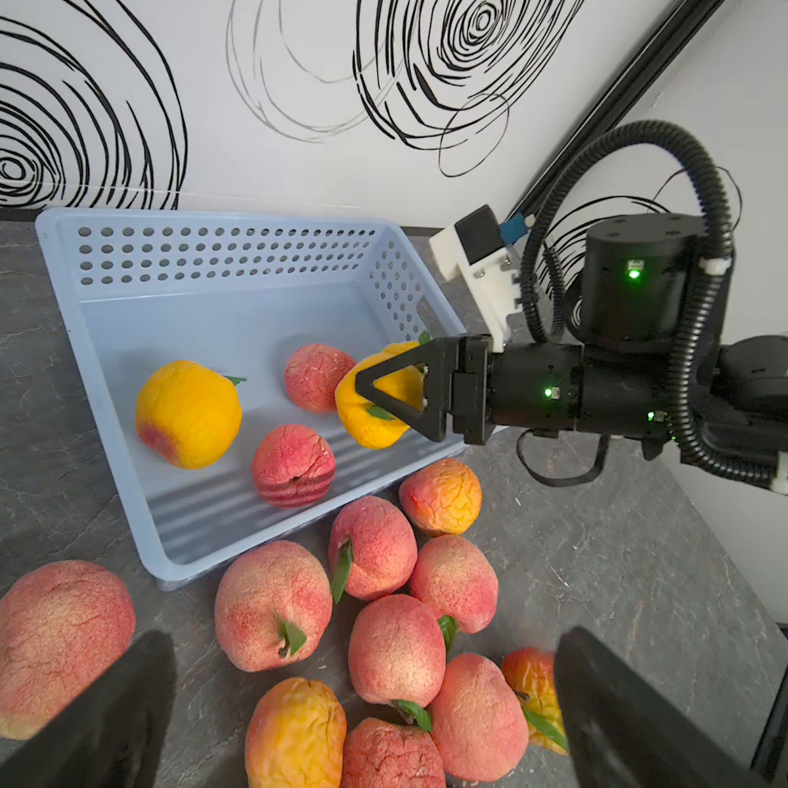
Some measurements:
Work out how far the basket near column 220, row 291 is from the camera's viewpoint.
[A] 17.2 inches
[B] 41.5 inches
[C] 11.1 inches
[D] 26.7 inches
A
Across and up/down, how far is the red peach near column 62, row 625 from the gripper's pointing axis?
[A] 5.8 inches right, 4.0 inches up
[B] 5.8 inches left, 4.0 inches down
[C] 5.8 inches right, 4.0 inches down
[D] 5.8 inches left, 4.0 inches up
B
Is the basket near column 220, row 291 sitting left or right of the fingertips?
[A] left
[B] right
A
